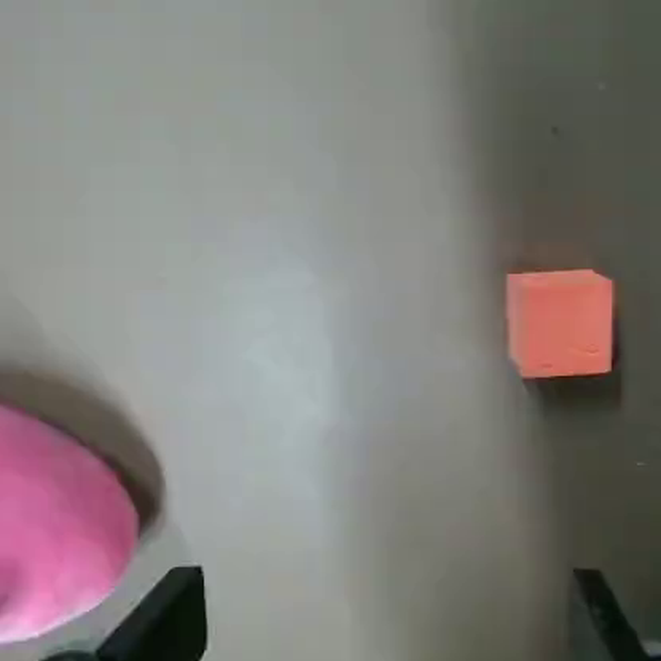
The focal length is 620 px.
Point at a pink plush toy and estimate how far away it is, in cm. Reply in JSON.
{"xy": [23, 520], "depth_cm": 39.5}
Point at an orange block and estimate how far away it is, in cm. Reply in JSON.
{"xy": [559, 312], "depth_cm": 40.2}
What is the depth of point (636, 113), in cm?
42.2
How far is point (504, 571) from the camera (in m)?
0.534
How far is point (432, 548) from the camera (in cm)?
52.6
